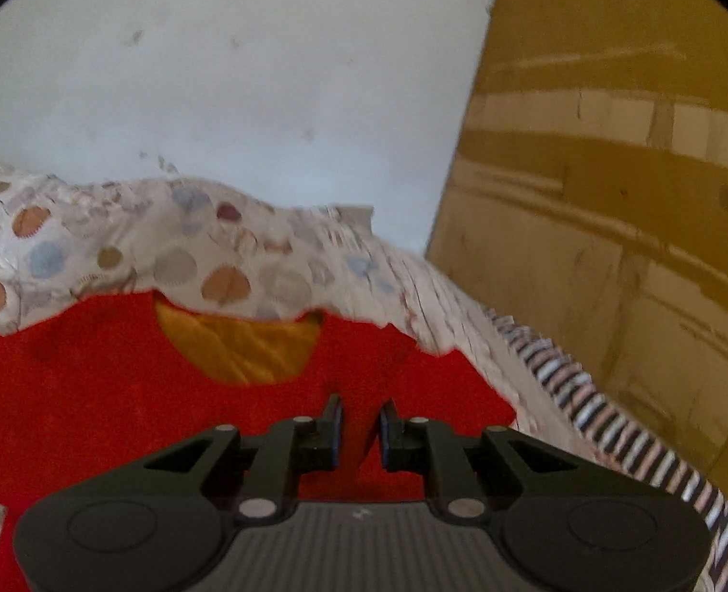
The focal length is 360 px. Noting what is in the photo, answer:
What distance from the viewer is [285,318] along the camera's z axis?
14.90 inches

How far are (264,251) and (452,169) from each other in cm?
116.4

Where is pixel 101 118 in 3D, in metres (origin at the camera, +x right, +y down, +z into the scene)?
(-0.944, -0.663, 0.908)

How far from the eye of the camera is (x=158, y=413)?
0.623 feet

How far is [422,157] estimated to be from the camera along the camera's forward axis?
137.3cm

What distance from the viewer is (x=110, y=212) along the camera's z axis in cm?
36.7

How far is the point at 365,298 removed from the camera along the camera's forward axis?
0.487 metres

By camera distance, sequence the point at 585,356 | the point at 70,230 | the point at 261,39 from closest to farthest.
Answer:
the point at 70,230 → the point at 585,356 → the point at 261,39

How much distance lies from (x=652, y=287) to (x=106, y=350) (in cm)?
92.8

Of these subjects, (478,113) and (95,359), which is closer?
(95,359)

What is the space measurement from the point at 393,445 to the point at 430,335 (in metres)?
0.373

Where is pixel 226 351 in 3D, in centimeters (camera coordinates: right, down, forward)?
(-11.5, 4.5, 28.0)

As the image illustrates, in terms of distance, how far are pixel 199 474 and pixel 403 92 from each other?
1.465 m

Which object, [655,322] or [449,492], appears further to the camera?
[655,322]

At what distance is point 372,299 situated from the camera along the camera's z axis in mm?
490

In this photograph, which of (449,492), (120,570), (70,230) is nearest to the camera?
(120,570)

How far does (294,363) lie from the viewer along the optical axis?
0.310m

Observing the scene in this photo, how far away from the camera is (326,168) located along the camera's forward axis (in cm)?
127.7

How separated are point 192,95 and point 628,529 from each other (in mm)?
1394

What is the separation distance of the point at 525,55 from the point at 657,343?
3.569ft

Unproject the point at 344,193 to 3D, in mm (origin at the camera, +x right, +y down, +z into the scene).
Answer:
(-76, -394, 1331)

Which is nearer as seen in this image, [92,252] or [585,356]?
[92,252]

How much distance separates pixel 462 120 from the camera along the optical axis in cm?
135.9
